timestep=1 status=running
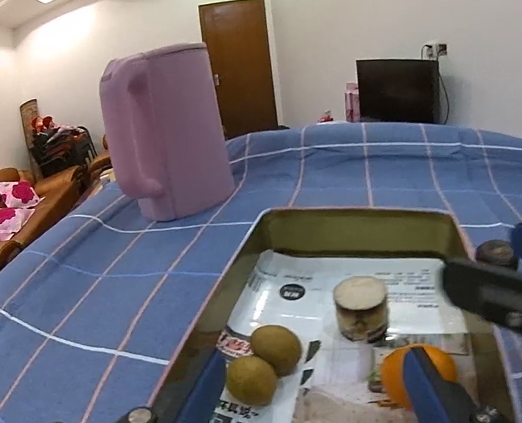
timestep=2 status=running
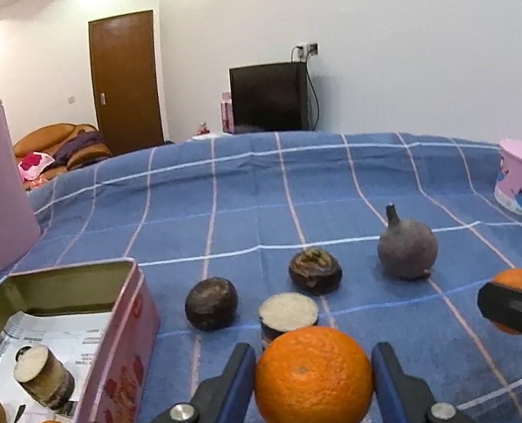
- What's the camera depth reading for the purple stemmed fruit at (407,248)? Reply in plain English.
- I'd estimate 0.213 m.
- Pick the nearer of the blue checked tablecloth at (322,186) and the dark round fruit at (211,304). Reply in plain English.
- The dark round fruit, by the look of it.
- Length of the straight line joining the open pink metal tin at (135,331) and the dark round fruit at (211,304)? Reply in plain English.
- The distance is about 0.053 m.
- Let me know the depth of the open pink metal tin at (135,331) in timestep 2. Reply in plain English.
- I'd say 0.170 m.
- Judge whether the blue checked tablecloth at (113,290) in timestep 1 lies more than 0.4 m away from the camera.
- No.
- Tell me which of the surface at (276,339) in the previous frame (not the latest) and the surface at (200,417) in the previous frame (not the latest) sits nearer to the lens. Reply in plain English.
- The surface at (200,417) in the previous frame (not the latest) sits closer.
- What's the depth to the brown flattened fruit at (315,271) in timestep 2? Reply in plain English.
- Roughly 0.221 m from the viewpoint.
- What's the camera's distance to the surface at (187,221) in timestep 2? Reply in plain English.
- It's roughly 0.354 m from the lens.
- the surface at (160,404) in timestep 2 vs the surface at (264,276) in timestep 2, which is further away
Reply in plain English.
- I'd go with the surface at (264,276) in timestep 2.
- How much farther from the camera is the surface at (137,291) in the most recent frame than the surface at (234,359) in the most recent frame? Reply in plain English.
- The surface at (137,291) in the most recent frame is 0.086 m farther back.
